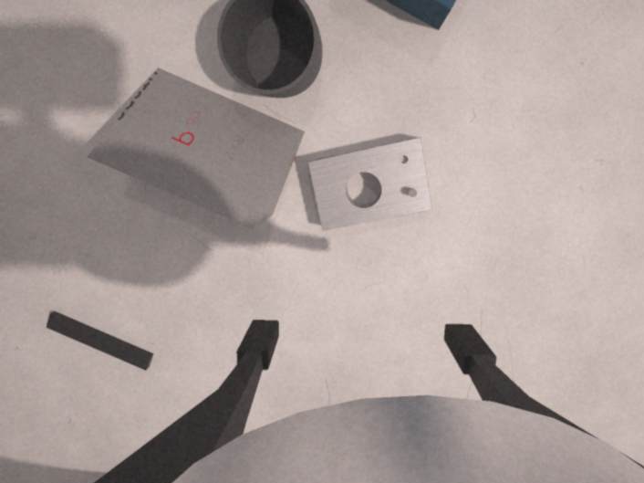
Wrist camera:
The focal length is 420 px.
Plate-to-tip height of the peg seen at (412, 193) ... 6 mm
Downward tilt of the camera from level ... 76°
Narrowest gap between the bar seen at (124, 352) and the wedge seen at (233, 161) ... 122 mm
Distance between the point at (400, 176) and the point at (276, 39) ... 101 mm
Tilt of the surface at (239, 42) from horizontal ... 85°
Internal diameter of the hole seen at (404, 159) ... 4 mm
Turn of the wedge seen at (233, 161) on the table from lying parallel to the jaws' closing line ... 22°
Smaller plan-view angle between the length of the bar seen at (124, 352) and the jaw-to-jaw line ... 22°
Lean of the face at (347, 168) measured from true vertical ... 90°
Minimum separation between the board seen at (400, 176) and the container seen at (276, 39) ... 35 mm
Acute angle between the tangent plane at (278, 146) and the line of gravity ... 51°
